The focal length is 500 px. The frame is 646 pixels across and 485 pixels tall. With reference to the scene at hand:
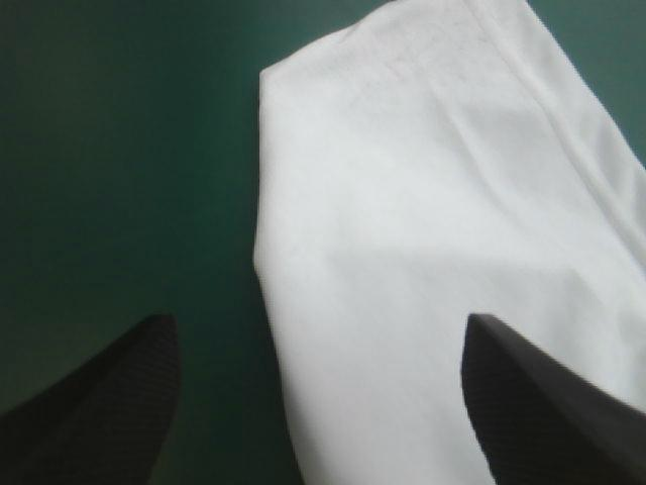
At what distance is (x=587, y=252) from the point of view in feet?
0.672

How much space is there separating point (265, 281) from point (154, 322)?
0.284ft

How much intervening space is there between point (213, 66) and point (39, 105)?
73 mm

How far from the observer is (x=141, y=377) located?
0.098 m

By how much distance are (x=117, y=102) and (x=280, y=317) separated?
0.368 ft

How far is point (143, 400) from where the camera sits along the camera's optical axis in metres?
0.099

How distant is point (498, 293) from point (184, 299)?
0.409 feet

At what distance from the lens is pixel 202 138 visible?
210mm

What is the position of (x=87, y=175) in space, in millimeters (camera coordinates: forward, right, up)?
(203, -93, 17)

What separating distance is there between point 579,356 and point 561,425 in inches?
5.32

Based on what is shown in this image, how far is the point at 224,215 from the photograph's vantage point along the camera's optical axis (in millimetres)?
204

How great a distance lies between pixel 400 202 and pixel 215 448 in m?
0.120

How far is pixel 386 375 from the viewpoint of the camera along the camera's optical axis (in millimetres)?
186

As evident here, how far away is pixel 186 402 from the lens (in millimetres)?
191

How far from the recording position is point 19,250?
19.8 centimetres

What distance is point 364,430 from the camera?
0.596 feet

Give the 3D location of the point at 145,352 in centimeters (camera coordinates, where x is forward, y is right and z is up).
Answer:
(9.9, -3.4, -2.7)

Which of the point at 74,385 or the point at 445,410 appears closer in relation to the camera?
the point at 74,385

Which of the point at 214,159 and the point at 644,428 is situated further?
the point at 214,159

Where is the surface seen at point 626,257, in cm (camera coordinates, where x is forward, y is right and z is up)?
(20.4, 12.4, -1.6)
